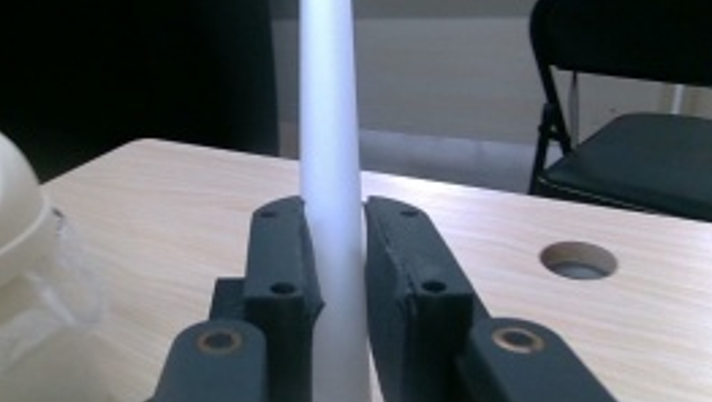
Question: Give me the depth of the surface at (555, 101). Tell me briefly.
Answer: 1.087 m from the camera.

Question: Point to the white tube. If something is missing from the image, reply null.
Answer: (330, 90)

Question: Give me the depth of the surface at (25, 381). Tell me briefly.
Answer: The surface at (25, 381) sits about 0.240 m away.

